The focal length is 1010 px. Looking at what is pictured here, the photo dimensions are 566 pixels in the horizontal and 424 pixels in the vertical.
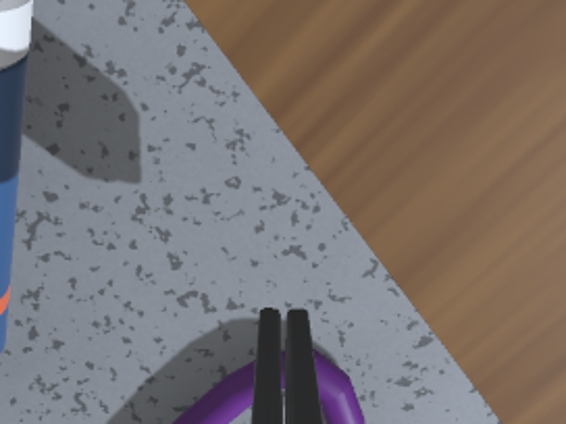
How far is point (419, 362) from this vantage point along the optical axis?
159 millimetres

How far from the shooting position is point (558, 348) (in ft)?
0.52

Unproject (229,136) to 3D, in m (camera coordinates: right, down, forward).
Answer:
(-0.007, -0.011, 0.141)

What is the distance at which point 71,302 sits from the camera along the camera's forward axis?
15.6 centimetres

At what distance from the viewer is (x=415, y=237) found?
149mm

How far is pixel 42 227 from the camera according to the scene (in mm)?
150

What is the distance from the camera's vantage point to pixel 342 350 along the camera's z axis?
0.16 m

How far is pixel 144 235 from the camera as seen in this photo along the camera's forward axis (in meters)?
0.15

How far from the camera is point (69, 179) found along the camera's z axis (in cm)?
14.6

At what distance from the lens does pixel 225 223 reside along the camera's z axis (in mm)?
148
